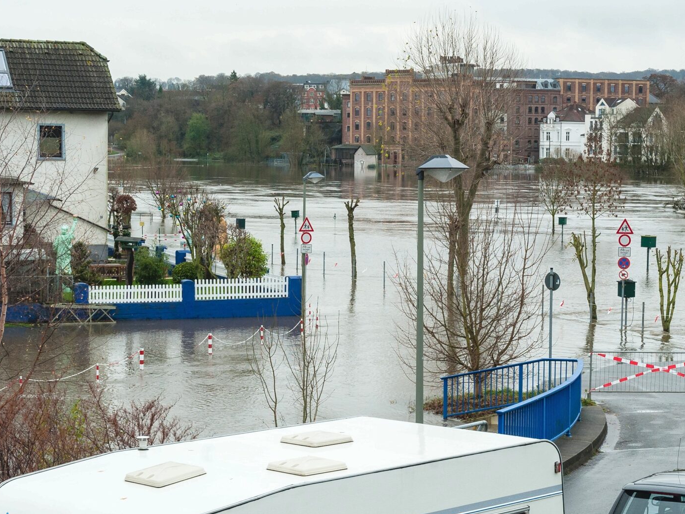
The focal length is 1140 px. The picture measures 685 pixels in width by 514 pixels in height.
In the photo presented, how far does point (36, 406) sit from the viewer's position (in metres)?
15.5

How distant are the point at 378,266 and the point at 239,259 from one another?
12.4m

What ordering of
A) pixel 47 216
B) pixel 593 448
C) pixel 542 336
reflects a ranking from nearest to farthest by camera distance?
pixel 593 448 → pixel 542 336 → pixel 47 216

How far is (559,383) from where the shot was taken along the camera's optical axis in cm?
2247

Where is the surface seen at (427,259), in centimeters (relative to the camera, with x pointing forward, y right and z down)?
(2813, 210, 5)

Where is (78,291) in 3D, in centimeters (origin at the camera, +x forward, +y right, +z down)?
(3640, -816, 108)

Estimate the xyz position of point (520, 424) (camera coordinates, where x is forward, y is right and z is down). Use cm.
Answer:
(1779, 280, 265)

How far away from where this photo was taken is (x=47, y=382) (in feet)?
61.9

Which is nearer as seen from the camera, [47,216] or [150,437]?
[150,437]

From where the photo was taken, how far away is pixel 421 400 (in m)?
14.6

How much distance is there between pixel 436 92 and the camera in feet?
88.6

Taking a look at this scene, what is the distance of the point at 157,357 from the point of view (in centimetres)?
3010

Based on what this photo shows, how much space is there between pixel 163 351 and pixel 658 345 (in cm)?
1422

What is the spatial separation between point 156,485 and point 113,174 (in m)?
73.5

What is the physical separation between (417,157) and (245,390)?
728 cm

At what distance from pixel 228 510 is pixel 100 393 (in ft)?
32.8

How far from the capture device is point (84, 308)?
36.4 metres

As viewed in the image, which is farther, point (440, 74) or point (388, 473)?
point (440, 74)

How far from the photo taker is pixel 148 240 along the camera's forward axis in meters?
64.7

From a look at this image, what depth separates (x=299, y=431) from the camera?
8.65m

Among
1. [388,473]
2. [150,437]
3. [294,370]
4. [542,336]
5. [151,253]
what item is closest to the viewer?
[388,473]

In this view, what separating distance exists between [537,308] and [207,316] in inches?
423
